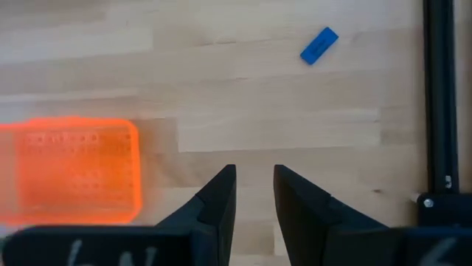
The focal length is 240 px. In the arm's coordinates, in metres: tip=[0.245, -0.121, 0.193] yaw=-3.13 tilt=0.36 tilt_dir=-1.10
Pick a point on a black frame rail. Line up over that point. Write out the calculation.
Black frame rail: pixel (436, 95)
Going straight down, the gripper lands at: (268, 142)
Gap right in the image ≈ 0.192 m
Gap up in the image ≈ 0.057 m
Image right, in the arm's axes = (cos(yaw), sin(yaw)) = (cos(-3.13), sin(-3.13)) = (-1.000, -0.012)
Image up, in the arm's axes = (-sin(yaw), cos(yaw)) = (0.012, -1.000)
Move = gap right * image right + gap up * image up = 0.192 * (-1.000, -0.012) + 0.057 * (0.012, -1.000) = (-0.191, -0.059) m
Goal = tip + move = (0.245, -0.121) + (-0.191, -0.059) = (0.054, -0.180) m
Length of the move = sqrt((-0.191)^2 + (-0.059)^2) = 0.200 m
Already lined up (within 0.02 m)? 0.200 >= 0.02, so no
